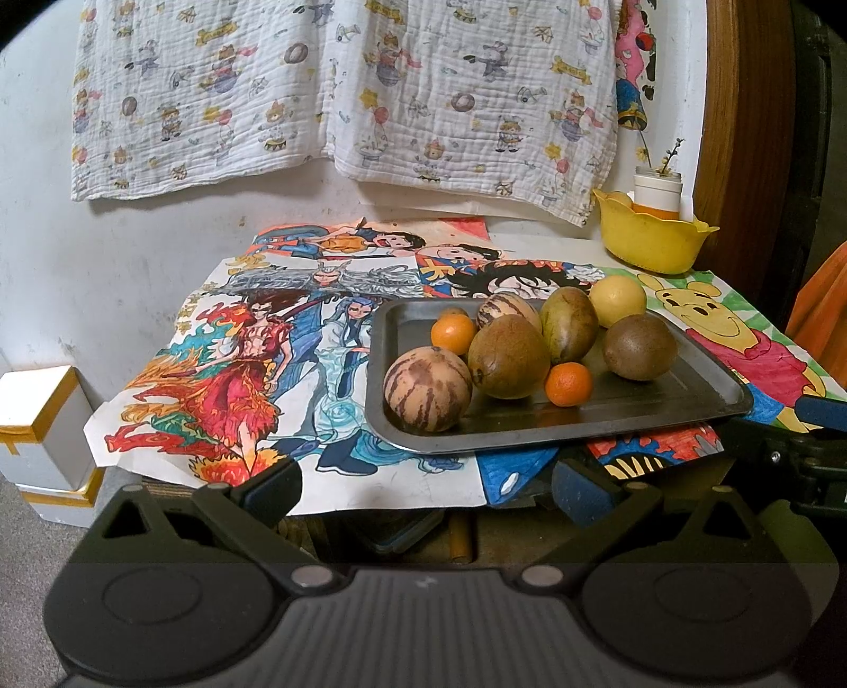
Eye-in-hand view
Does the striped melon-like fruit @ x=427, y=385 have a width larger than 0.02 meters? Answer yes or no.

yes

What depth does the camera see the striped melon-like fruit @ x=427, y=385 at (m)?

0.212 meters

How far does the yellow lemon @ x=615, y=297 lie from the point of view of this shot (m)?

0.338 meters

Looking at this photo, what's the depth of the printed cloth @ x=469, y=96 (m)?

0.486 meters

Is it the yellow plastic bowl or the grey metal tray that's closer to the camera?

the grey metal tray

